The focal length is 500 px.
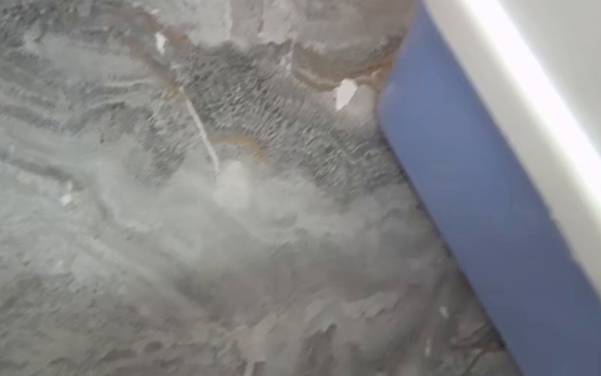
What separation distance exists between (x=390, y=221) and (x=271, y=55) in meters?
0.069

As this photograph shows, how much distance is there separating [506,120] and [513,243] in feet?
0.137

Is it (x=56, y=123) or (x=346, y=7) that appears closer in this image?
(x=56, y=123)

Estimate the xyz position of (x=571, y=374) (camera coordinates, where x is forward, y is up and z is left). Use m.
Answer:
(0.125, -0.047, -0.073)

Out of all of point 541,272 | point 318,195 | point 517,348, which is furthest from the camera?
point 318,195

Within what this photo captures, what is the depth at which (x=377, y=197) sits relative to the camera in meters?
0.169

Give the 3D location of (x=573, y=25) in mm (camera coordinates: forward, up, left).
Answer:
(82, 28, -51)

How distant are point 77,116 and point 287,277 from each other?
76mm

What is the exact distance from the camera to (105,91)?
16.9 cm

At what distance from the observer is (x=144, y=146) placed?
0.542 ft

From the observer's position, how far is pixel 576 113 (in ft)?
0.286

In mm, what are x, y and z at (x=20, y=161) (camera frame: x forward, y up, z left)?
(160, 8, 74)

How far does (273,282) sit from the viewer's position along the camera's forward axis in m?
0.156

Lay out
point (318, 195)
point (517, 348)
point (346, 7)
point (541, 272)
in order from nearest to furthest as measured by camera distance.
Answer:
point (541, 272)
point (517, 348)
point (318, 195)
point (346, 7)

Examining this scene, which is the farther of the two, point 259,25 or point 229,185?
point 259,25

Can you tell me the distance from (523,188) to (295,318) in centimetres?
7.6

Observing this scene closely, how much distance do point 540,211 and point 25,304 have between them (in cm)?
13.1

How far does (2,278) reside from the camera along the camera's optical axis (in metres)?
0.149

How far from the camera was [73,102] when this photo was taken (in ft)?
0.547

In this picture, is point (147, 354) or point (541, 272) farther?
point (147, 354)

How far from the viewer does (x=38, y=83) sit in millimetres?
167

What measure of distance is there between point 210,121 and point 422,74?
71mm

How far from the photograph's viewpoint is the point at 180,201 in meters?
0.161
